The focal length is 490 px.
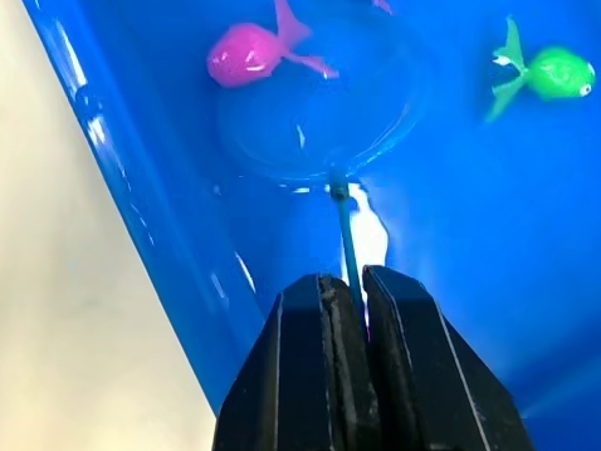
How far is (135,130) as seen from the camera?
114 millimetres

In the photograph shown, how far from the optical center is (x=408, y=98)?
16.5cm

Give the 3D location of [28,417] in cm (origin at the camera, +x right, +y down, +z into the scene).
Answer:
(-9.1, 6.5, 16.4)

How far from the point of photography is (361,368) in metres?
0.068

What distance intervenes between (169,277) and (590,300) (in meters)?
0.145

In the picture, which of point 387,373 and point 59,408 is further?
point 59,408

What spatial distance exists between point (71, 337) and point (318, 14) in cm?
13.7

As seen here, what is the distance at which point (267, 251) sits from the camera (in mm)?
158

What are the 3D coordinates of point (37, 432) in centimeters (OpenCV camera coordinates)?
(-8.8, 7.0, 16.4)

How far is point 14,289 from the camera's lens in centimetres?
16.9

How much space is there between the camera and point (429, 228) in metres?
0.166

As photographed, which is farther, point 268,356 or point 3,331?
point 3,331

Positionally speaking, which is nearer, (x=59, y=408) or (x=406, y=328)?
(x=406, y=328)

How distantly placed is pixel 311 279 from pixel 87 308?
0.371 ft

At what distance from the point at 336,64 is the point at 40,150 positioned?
4.18 inches

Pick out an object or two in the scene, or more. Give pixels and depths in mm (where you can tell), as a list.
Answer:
- green fish (552, 72): 164 mm
- net (323, 104)
- pink fish (249, 52): 151 mm

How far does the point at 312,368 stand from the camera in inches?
2.50

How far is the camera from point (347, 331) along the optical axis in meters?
0.074
